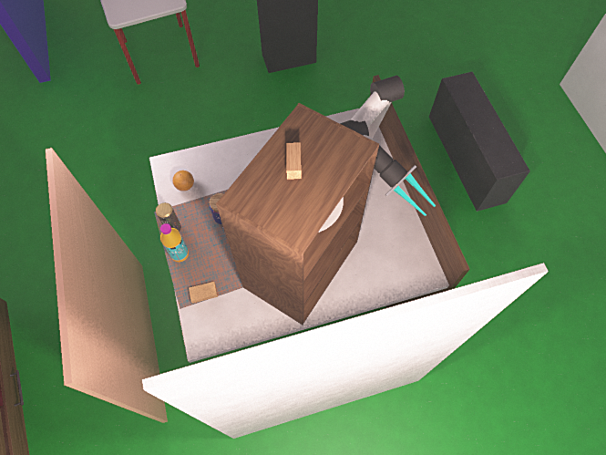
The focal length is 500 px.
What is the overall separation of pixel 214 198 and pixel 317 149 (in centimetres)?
56.7

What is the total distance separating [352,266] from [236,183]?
25.06 inches

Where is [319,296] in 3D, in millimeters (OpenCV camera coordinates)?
(52, 220, 1597)

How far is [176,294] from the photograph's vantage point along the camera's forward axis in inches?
63.28

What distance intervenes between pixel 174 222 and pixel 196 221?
0.099 m

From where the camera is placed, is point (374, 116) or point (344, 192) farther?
point (374, 116)

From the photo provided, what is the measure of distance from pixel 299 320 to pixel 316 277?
184mm

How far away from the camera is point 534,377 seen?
2.350 metres

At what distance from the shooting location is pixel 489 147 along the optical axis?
252.9 cm

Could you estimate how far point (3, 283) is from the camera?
2.566m

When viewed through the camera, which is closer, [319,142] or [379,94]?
[319,142]

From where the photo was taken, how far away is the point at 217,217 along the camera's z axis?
166.7cm

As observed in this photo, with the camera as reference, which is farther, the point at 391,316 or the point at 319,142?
the point at 319,142

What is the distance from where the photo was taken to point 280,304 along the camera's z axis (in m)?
1.512

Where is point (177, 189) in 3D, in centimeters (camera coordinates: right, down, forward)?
(-43.7, -13.3, 175.3)

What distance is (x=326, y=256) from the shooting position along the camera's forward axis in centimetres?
146.0

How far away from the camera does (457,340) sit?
1.597 metres
